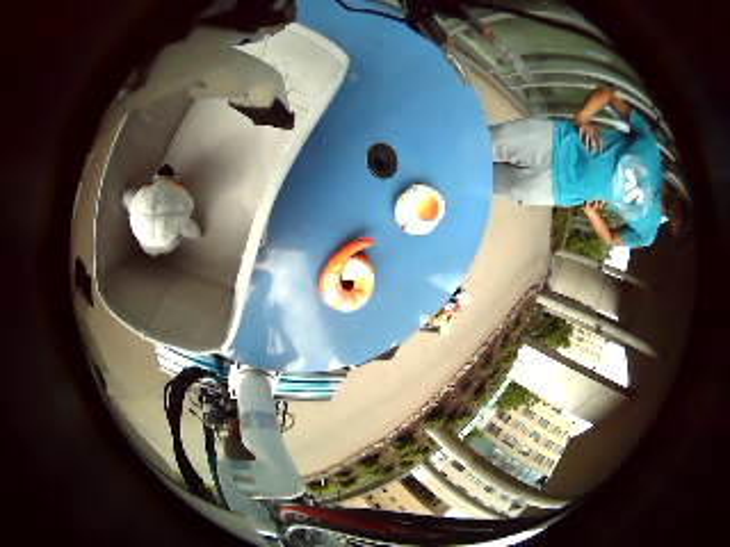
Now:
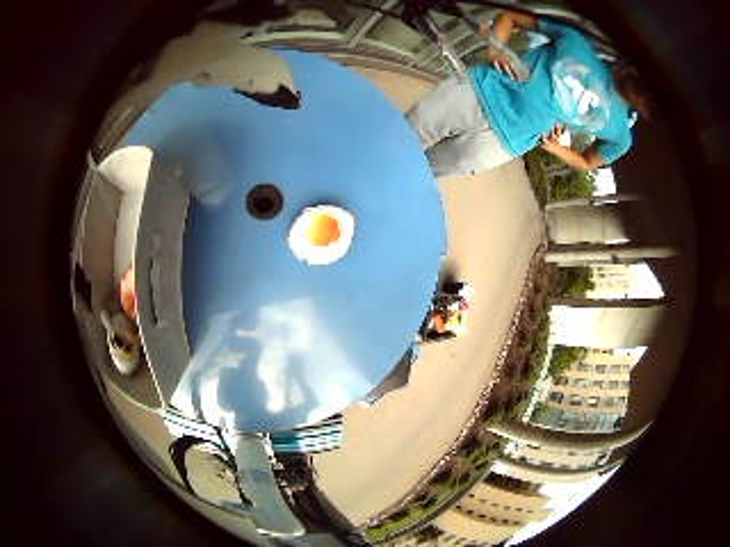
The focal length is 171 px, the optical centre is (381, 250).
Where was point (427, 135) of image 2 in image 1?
[497, 153]
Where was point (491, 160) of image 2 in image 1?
[539, 199]
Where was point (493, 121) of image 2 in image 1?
[556, 172]
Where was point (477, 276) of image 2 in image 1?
[476, 289]
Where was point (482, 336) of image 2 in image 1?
[457, 343]
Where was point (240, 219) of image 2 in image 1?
[357, 166]
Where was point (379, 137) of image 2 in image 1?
[471, 144]
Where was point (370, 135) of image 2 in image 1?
[466, 139]
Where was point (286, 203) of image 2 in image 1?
[397, 171]
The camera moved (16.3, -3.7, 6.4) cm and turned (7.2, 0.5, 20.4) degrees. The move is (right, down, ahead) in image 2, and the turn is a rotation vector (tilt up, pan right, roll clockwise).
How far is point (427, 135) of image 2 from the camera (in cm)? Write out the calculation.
Match in image 1: (497, 153)
Lens distortion: too large to triangulate
Depth ~ 59.6 cm
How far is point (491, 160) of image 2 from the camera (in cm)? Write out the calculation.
Match in image 1: (539, 199)
Lens distortion: too large to triangulate
Depth ~ 51.3 cm
